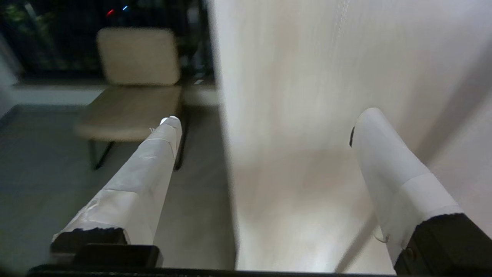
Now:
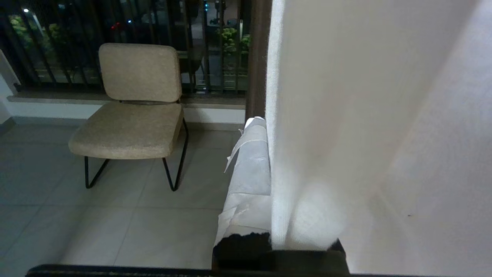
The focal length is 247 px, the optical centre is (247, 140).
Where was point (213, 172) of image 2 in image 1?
[214, 152]
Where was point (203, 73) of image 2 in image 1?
[201, 55]
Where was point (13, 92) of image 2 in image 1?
[16, 80]
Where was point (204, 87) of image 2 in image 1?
[203, 69]
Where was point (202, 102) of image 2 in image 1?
[201, 85]
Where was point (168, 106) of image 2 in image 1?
[168, 89]
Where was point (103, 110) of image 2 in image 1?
[105, 95]
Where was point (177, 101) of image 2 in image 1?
[176, 84]
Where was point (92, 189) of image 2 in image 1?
[99, 170]
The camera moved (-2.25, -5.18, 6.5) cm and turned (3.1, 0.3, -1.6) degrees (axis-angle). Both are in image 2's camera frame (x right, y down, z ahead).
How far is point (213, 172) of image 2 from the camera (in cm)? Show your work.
Same point in image 1: (214, 152)
Lens distortion: small
Corrected for the turn = (214, 152) rotated by (-3.1, -0.3, 1.6) degrees = (212, 165)
Parallax in y = 165 - 172 = -7 px, too small to triangulate
Depth ~ 191.3 cm
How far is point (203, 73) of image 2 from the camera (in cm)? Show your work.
Same point in image 1: (201, 55)
Lens distortion: small
Corrected for the turn = (201, 55) rotated by (-3.1, -0.3, 1.6) degrees = (203, 68)
Parallax in y = 68 - 73 = -5 px, too small to triangulate
Depth ~ 211.7 cm
